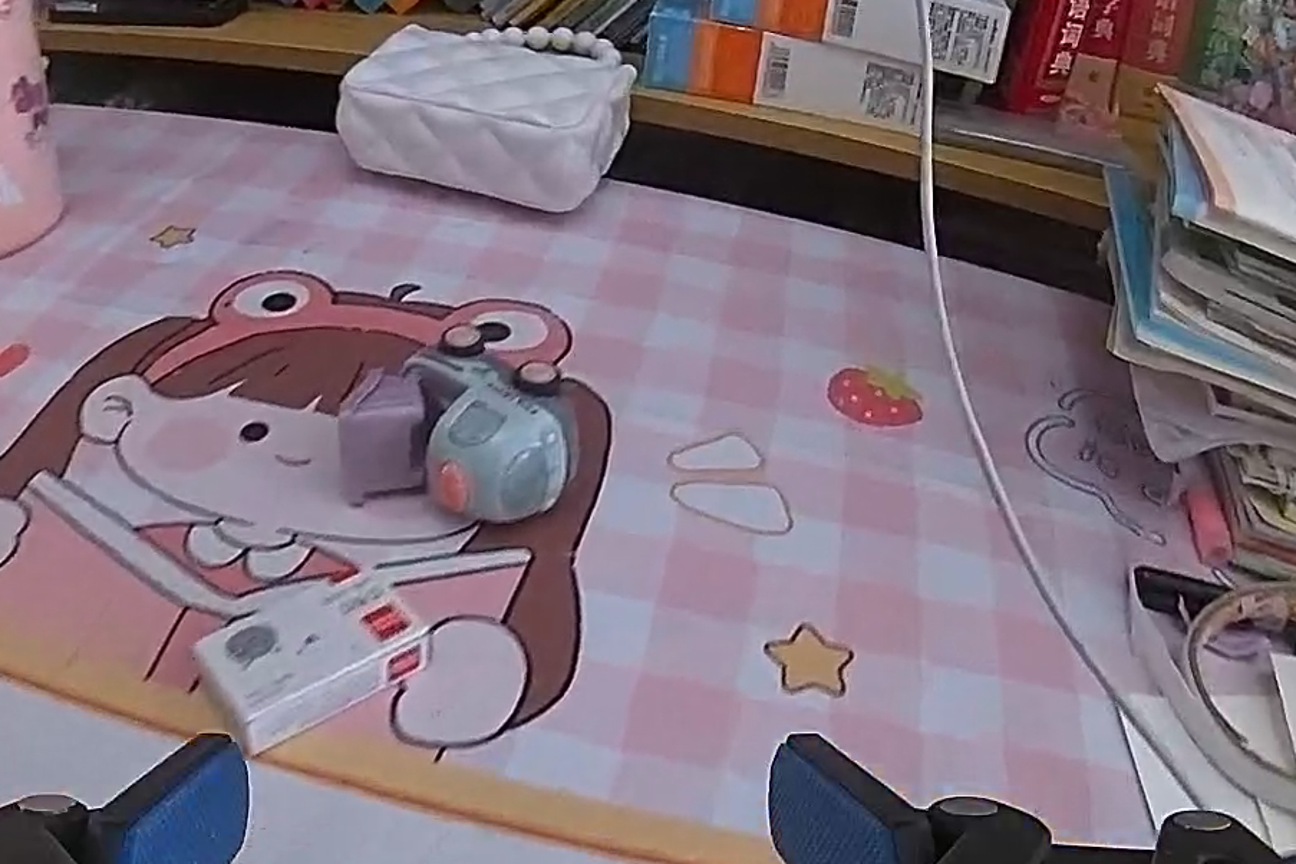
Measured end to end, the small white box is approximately 54 millimeters.
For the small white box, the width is 35 millimeters.
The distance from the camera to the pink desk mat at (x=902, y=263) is 472 millimeters.
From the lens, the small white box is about 263 millimeters away.
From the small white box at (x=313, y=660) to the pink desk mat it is 348 millimeters.
